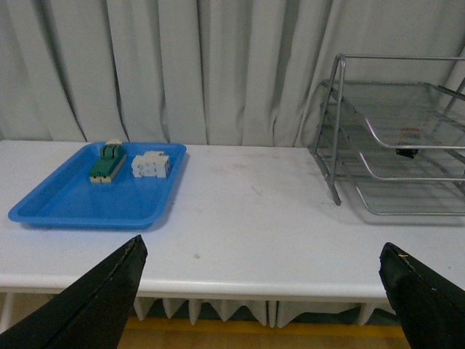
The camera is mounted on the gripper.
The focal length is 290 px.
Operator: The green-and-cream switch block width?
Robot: Measured across, the green-and-cream switch block comes to 5.7 cm.
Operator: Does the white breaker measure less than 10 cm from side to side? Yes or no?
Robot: Yes.
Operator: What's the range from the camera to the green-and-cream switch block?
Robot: The distance between the lens and the green-and-cream switch block is 65.7 cm.
